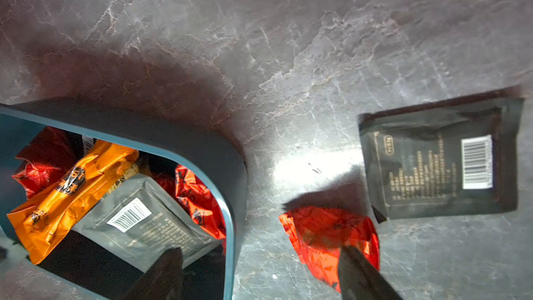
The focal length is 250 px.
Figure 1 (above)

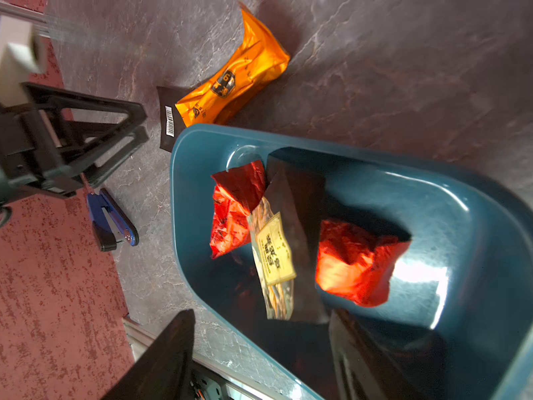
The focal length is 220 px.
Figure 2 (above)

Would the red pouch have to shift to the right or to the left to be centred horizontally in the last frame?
left

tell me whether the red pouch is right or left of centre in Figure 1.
left

